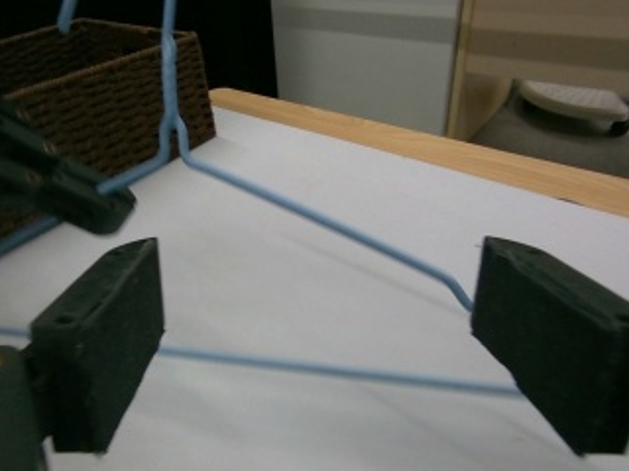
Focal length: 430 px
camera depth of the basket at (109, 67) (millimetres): 383
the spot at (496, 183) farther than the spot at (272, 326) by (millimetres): 109
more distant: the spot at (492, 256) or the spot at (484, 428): spot at (484, 428)
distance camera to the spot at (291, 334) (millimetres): 279
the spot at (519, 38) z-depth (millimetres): 1231
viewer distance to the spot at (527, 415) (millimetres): 230
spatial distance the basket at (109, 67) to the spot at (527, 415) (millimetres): 421
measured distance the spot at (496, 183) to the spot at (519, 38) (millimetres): 1059
